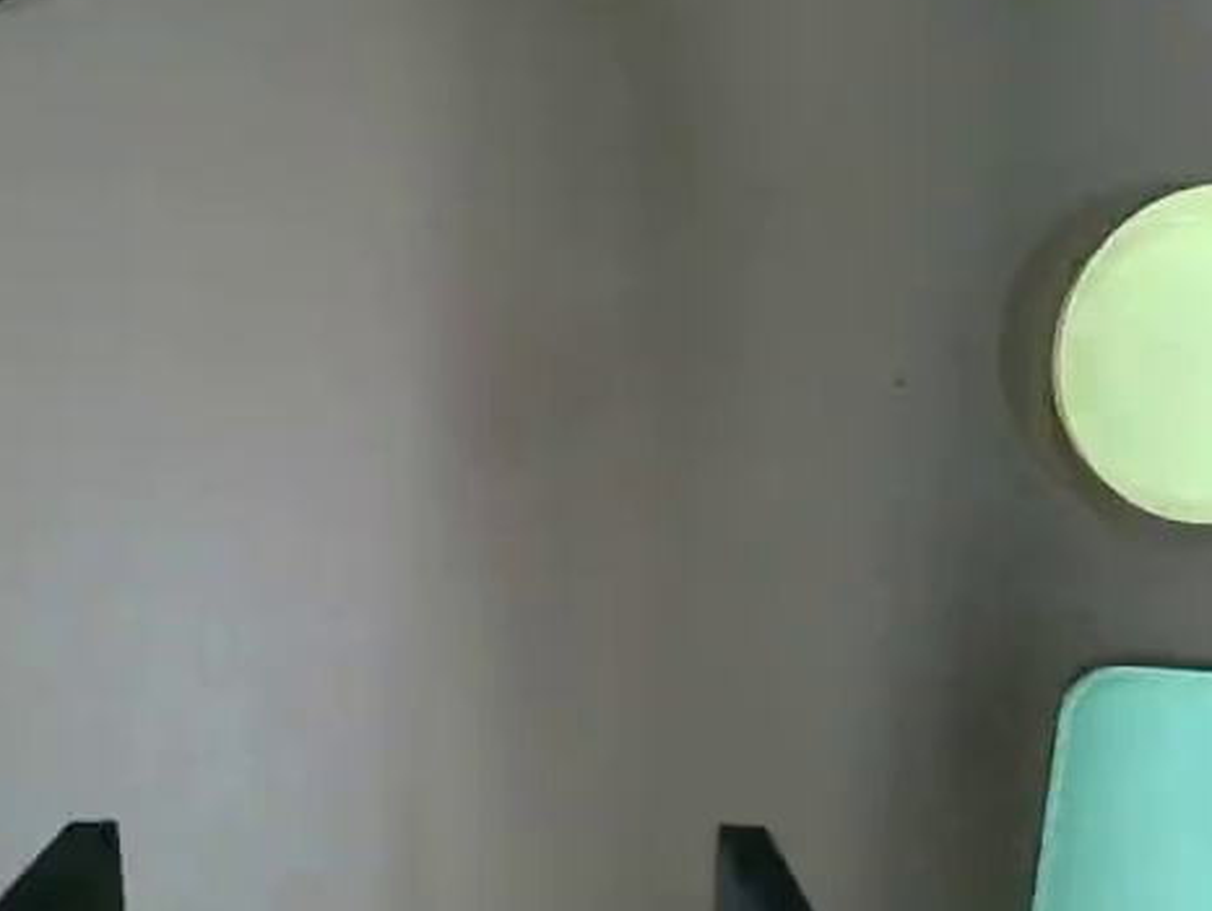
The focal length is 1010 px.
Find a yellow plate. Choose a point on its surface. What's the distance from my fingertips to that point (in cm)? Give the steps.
Where the fingertips would meet: pixel (424, 841), depth: about 15.6 cm
Yellow plate: pixel (1195, 352), depth: about 56.7 cm
Forward = object depth - fingertip depth = 56.7 - 15.6 = 41.1 cm
Right of the fingertips: about 41.5 cm
Down from the fingertips: about -14.2 cm
Total distance = sqrt(forward^2 + right^2 + down^2) = sqrt(41.1^2 + 41.5^2 + (-14.2)^2) = 60.1 cm
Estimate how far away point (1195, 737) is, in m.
0.59
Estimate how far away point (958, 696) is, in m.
0.58
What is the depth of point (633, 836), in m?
0.57
